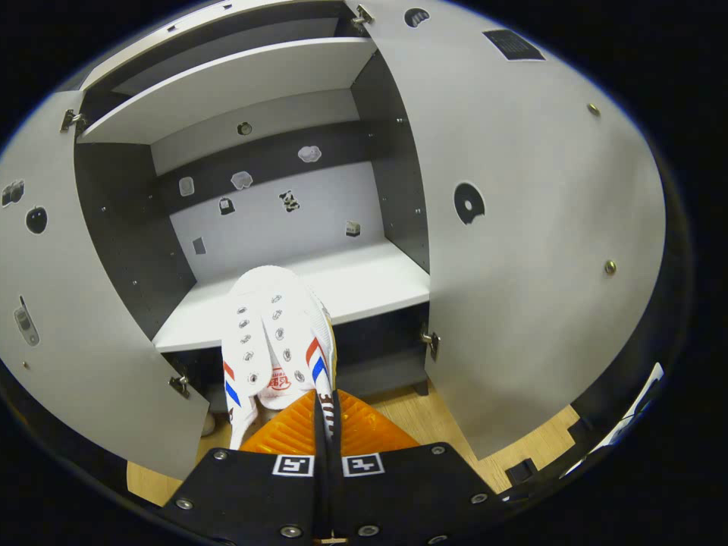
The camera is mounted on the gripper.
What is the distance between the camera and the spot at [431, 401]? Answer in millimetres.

Maybe 516 millimetres.

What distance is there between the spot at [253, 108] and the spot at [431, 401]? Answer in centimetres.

approx 92.2 centimetres

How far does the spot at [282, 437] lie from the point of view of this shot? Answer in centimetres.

7.8 centimetres from the camera.

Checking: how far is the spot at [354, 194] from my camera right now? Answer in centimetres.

It's roughly 60.9 centimetres from the lens.

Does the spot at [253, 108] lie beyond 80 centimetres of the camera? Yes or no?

no

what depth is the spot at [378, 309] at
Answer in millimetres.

Roughly 394 millimetres.

